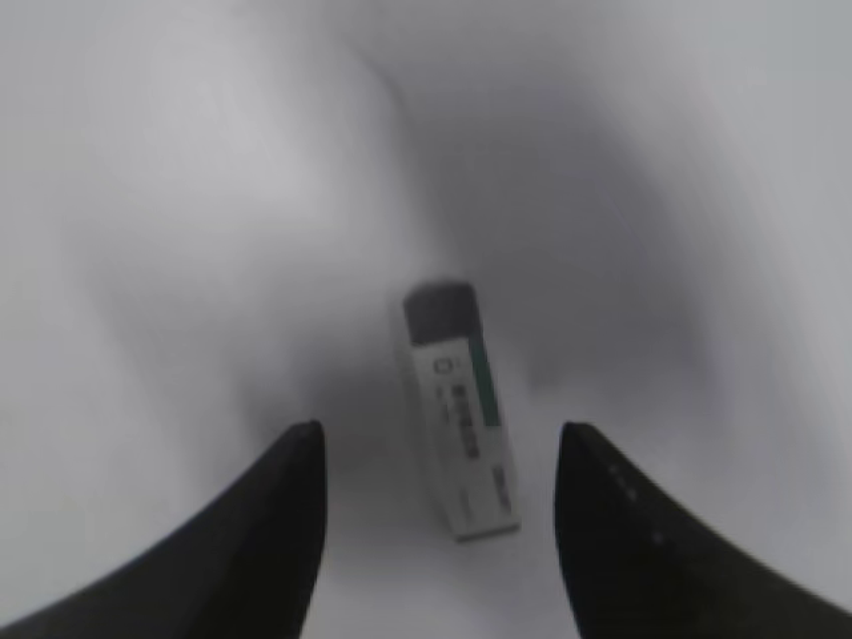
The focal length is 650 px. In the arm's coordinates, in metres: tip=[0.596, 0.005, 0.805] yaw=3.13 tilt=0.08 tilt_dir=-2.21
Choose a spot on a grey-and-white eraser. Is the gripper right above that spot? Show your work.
Grey-and-white eraser: at (471, 465)
Going straight down, the gripper lands at: (433, 416)
Error right in the picture: about 0.009 m
Error up in the picture: about -0.012 m
Picture right, in the arm's axes = (cos(yaw), sin(yaw)) = (cos(3.13), sin(3.13)) = (-1.000, 0.012)
Picture up, in the arm's axes = (-sin(yaw), cos(yaw)) = (-0.012, -1.000)
Move = error right * picture right + error up * picture up = 0.009 * (-1.000, 0.012) + (-0.012) * (-0.012, -1.000) = (-0.009, 0.012) m
Target = tip + move = (0.596, 0.005) + (-0.009, 0.012) = (0.587, 0.017) m
Length of the move = sqrt((-0.009)^2 + 0.012^2) = 0.015 m
Lined up (within 0.02 m)? 0.015 < 0.02, so yes
